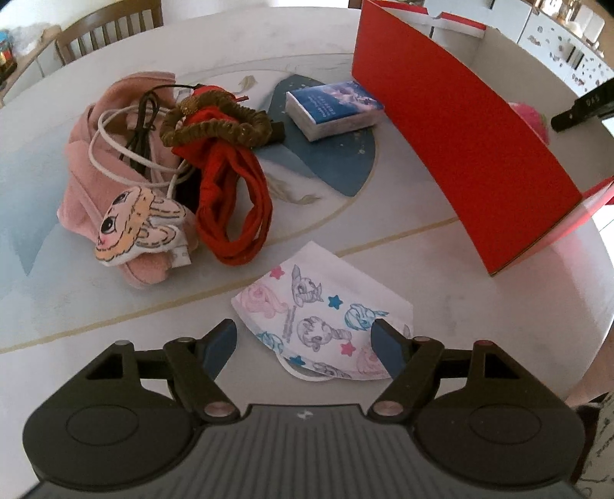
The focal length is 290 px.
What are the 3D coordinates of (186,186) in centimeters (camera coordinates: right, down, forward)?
(-8.7, -5.1, 19.5)

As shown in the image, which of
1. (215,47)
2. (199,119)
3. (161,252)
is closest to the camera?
(161,252)

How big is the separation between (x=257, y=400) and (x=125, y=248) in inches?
4.46

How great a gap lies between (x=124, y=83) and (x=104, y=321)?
0.658 ft

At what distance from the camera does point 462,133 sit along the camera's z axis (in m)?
0.18

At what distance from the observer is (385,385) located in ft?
0.52

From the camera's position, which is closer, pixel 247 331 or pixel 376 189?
pixel 247 331

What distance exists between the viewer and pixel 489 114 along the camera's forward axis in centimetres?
14.6

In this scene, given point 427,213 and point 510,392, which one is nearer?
point 510,392

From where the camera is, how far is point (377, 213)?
208 millimetres

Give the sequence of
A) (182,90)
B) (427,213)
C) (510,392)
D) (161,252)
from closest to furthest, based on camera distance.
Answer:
(510,392) → (161,252) → (427,213) → (182,90)

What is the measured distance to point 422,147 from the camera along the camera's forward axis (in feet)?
0.76

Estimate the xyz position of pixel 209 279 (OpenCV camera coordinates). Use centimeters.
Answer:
(-6.1, 1.5, 17.7)

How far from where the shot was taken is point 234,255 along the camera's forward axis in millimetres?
166

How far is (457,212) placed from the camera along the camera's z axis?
0.705ft

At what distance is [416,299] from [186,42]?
482 millimetres

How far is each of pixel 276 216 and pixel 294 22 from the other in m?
0.43

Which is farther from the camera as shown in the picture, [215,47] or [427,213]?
[215,47]

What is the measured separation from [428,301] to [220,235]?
0.14 metres

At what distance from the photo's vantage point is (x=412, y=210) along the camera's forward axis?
0.21 m

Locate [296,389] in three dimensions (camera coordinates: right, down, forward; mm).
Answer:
(-5, 77, 153)

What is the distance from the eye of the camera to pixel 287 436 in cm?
5.1

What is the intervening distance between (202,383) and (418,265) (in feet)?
0.55
